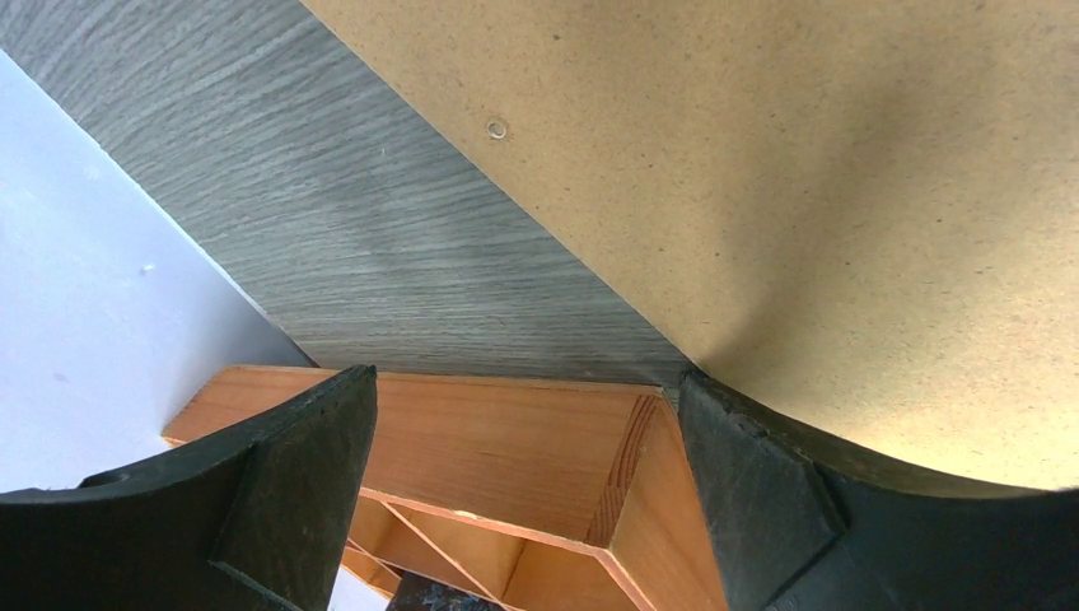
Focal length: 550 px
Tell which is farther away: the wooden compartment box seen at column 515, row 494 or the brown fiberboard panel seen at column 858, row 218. wooden compartment box
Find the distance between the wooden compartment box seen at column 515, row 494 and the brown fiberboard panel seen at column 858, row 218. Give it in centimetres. 10.6
